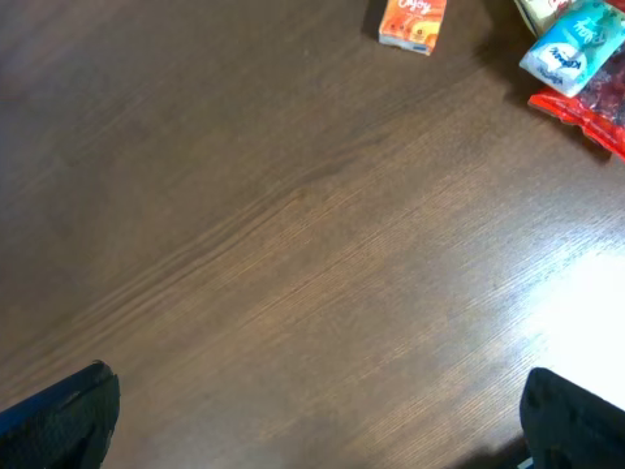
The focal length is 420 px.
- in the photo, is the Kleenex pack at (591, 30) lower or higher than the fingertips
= higher
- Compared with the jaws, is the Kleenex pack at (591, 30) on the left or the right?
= right
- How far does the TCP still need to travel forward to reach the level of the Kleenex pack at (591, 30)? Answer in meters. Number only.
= 0.315
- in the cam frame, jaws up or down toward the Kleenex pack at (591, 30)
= up
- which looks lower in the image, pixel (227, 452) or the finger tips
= pixel (227, 452)
